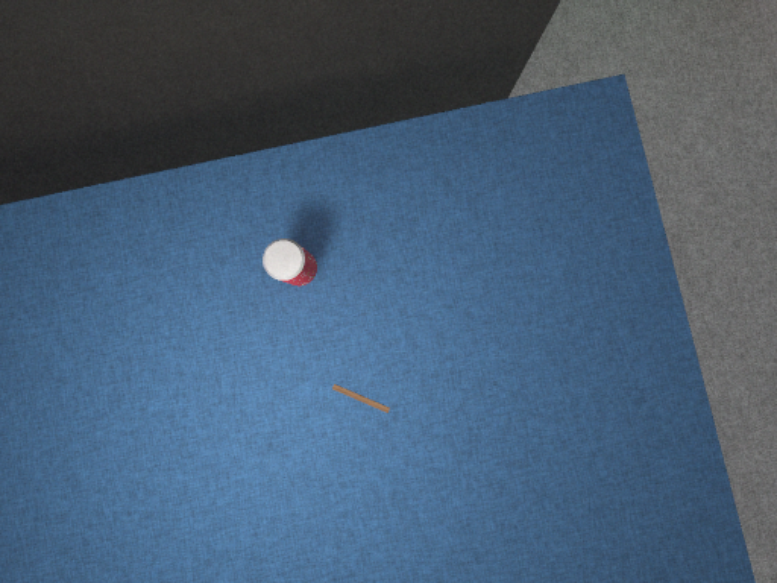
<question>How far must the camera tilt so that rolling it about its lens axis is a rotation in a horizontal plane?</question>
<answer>4°</answer>
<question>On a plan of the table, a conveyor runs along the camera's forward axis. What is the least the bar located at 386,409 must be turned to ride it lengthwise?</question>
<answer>65°</answer>
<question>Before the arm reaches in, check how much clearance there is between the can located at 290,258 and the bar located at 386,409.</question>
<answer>7.4 inches</answer>
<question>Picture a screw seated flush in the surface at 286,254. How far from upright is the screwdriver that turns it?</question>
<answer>0°</answer>
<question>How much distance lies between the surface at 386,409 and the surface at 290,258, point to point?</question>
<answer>12.5 inches</answer>
